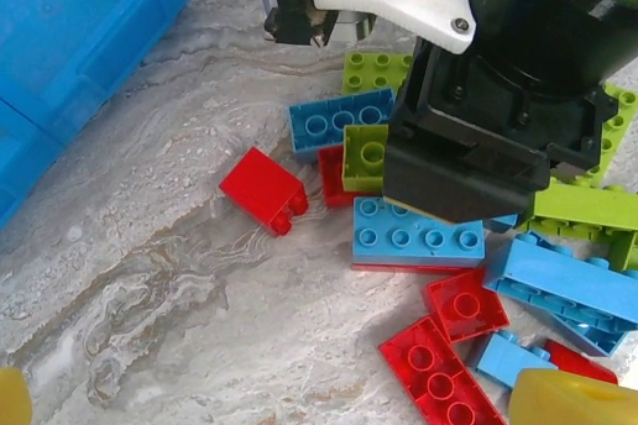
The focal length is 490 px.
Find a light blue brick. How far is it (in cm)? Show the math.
Location: (393, 235)
Edges: (354, 230), (483, 234)
Span in pixels = sqrt((483 - 354)^2 + (234 - 230)^2) = 129 px
Actual span: about 6.2 cm
Distance from the camera = focal length * actual span / span in pixels = 490 * 6.2 / 129 = 23.6 cm
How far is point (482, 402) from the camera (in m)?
0.24
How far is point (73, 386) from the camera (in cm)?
29.5
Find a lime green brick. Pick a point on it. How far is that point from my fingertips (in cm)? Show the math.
Where the fingertips would meet: at (267, 396), depth: about 9.3 cm
Lime green brick: at (362, 140), depth: about 25.9 cm
Ahead = object depth - fingertip depth = 25.9 - 9.3 = 16.6 cm
Right of the fingertips: about 5.3 cm
Down from the fingertips: about -7.5 cm
Total distance = sqrt(ahead^2 + right^2 + down^2) = sqrt(16.6^2 + 5.3^2 + (-7.5)^2) = 19.0 cm
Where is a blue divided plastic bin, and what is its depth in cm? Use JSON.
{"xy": [47, 9], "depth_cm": 37.5}
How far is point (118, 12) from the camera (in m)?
0.29
